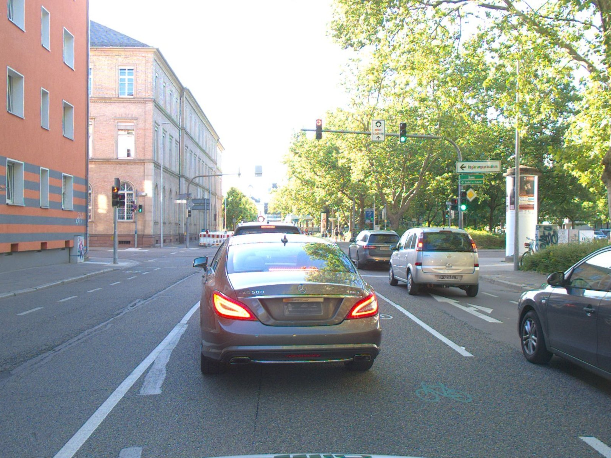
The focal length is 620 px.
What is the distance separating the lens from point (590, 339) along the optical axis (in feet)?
20.3

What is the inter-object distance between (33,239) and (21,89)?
189 inches

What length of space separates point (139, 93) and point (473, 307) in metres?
36.3

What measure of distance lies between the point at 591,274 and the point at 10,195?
18.6 metres

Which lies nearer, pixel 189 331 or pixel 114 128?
pixel 189 331

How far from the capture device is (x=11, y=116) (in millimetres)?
19123

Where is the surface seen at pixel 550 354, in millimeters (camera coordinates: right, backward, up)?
(2769, -7061, -1352)

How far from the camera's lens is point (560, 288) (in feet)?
22.8

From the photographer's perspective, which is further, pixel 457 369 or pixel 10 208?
pixel 10 208

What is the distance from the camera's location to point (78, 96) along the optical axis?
25728mm

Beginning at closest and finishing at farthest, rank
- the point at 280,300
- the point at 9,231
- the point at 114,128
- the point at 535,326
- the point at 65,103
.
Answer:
the point at 280,300 < the point at 535,326 < the point at 9,231 < the point at 65,103 < the point at 114,128

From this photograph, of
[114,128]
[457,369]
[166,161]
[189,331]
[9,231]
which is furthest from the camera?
[166,161]

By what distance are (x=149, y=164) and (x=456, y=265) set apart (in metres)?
33.1

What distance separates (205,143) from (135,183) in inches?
1190

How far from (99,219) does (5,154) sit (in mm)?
25536

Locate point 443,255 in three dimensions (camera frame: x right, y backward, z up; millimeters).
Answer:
(3232, -14509, -600)

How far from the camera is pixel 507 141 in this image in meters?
54.1

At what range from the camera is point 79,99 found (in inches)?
1016

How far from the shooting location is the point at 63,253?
24545 millimetres

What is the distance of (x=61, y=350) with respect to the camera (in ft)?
25.9

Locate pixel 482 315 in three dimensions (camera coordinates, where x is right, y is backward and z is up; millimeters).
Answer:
(3264, -11443, -1520)

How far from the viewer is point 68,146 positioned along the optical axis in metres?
24.6

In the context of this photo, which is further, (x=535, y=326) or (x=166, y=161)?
(x=166, y=161)
